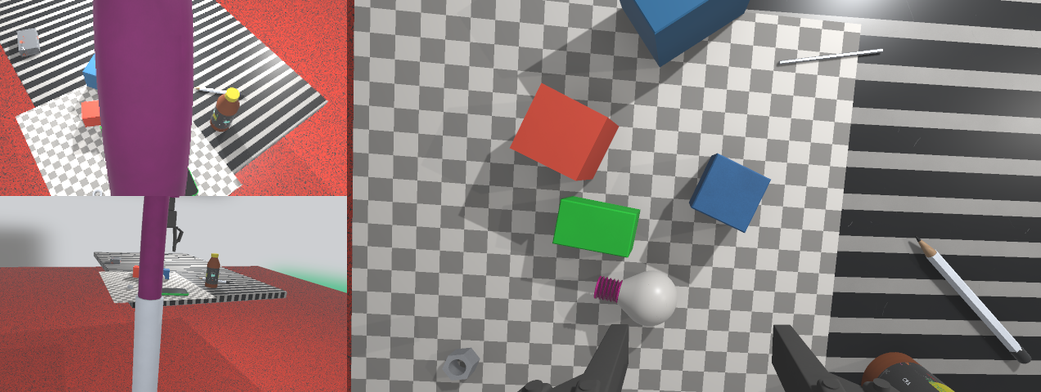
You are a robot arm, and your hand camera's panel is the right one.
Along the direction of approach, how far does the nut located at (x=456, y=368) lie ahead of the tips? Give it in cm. 11.9
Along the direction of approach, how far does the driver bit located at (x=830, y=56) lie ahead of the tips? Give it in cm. 13.0
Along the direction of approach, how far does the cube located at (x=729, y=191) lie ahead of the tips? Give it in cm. 8.9
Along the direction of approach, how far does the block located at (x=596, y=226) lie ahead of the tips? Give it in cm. 9.8
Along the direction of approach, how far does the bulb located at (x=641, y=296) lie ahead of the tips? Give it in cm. 9.0
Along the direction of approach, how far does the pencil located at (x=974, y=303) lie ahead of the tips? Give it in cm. 12.1
